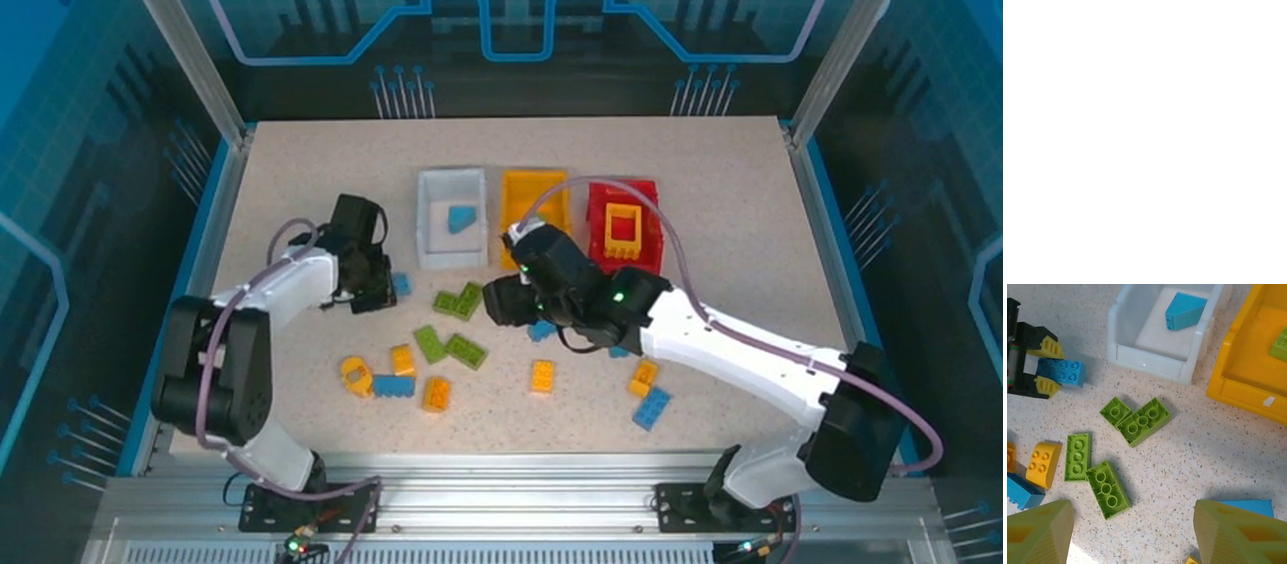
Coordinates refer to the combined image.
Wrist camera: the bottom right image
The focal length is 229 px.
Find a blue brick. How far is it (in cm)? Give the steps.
Position in the image: (1065, 371)
Edge pixels: (1036, 368), (1085, 375)
Apparent size = √((1085 - 1036)² + (375 - 368)²) = 49 px
Actual size ≈ 6.4 cm
Distance from the camera = focal length · actual size / apparent size = 229 · 6.4 / 49 = 29.9 cm
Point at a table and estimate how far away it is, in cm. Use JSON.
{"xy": [1222, 453], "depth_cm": 27.3}
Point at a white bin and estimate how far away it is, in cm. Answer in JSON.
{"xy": [1152, 363], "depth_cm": 28.8}
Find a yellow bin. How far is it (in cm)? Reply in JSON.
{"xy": [1257, 395], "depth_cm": 24.3}
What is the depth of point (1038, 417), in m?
0.35
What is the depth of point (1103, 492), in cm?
27.1
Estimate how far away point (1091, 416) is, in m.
0.33
